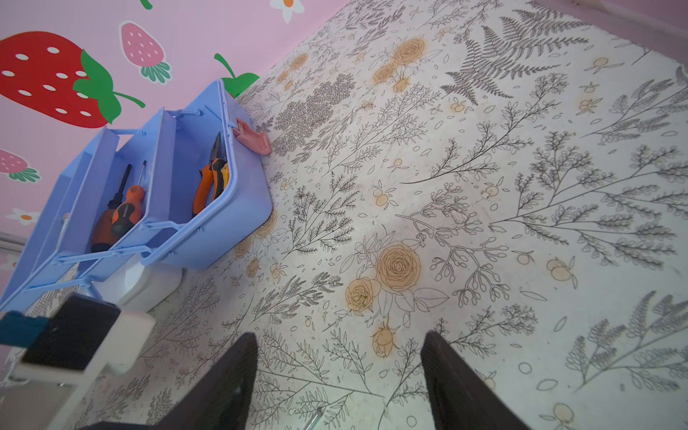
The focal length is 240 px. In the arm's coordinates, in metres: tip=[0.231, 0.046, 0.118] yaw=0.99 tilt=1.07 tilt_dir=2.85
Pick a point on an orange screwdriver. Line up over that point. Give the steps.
Orange screwdriver: pixel (127, 215)
Spot straight below the gripper: (407, 352)
Offset right in the picture ≈ -0.294 m
Offset up in the picture ≈ 0.138 m
Picture right, in the arm's axes = (cos(yaw), sin(yaw)) = (cos(0.99), sin(0.99)) = (0.549, 0.836)
Picture up, in the arm's axes = (-sin(yaw), cos(yaw)) = (-0.836, 0.549)
Move = offset right × picture right + offset up × picture up = -0.294 × (0.549, 0.836) + 0.138 × (-0.836, 0.549) = (-0.277, -0.170) m
Target = tip + move = (0.231, 0.046) + (-0.277, -0.170) = (-0.046, -0.124) m
Length of the move = √((-0.277)² + (-0.170)²) = 0.325 m
Already lined up (within 0.02 m)? 0.325 ≥ 0.02, so no
